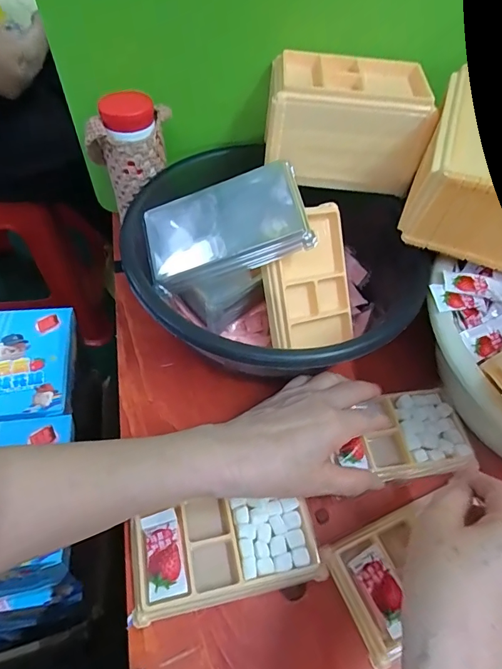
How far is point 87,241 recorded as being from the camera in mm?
1236

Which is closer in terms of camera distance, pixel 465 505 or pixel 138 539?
pixel 465 505

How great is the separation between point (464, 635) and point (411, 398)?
224 millimetres

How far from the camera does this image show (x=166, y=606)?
0.961 feet

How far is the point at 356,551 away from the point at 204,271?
0.810 feet

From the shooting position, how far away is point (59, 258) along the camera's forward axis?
1.24 meters

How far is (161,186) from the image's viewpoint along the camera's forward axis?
419 mm

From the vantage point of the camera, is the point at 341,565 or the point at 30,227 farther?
the point at 30,227

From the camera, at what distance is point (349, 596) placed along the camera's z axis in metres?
0.31

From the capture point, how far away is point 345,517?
1.137ft

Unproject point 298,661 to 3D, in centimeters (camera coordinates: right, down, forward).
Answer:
(3.2, 21.9, 28.8)

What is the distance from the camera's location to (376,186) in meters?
0.42

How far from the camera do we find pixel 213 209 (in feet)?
1.21

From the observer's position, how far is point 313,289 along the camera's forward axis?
1.265 ft

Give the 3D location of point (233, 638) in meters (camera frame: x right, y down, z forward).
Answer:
(-0.012, 0.207, 0.294)

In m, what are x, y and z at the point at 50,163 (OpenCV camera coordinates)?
(-0.379, -0.324, 0.813)

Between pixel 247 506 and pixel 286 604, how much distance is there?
0.07 metres

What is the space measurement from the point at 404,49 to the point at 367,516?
1.463ft

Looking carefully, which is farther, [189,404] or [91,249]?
[91,249]

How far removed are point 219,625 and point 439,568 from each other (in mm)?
164

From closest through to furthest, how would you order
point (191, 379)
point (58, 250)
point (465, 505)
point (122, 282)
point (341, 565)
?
1. point (465, 505)
2. point (341, 565)
3. point (191, 379)
4. point (122, 282)
5. point (58, 250)

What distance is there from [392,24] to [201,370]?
0.37m

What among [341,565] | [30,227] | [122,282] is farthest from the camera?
[30,227]
